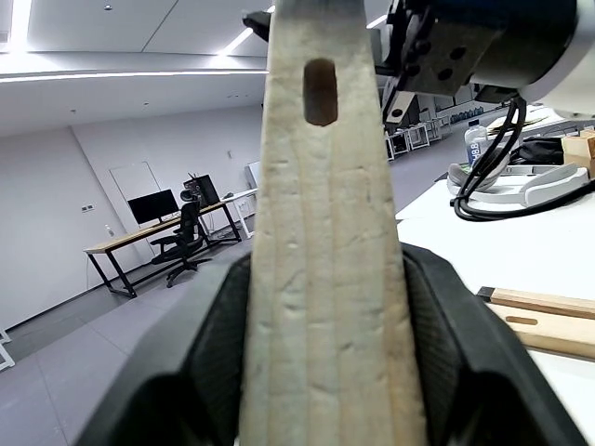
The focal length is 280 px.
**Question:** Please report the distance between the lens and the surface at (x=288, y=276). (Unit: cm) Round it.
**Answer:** 7 cm.

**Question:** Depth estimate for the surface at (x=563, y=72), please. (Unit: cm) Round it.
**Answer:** 15 cm.

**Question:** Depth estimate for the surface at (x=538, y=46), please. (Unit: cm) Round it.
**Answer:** 14 cm.

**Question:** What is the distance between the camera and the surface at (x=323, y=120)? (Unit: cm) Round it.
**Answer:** 10 cm.

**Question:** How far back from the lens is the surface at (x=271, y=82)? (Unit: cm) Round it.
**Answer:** 9 cm.

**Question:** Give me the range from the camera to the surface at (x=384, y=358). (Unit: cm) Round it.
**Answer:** 6 cm.

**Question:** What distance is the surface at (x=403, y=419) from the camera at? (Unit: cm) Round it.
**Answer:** 6 cm.

